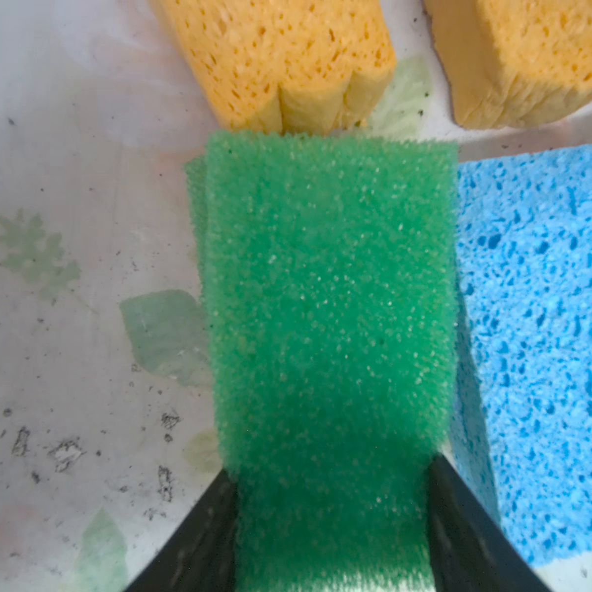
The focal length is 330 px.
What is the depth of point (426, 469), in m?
0.09
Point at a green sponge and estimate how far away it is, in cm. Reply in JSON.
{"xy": [328, 282], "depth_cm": 8.6}
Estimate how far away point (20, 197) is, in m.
0.12
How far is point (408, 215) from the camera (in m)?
0.09
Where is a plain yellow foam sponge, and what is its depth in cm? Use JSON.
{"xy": [532, 58], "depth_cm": 10.7}
